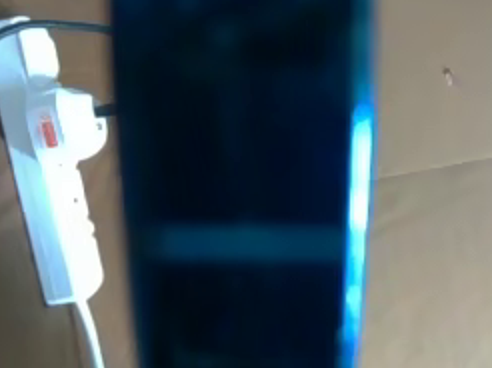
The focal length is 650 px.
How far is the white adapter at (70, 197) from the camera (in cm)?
47.5
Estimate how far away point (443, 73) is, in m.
0.839
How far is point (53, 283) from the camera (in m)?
0.468
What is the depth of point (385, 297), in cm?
89.0
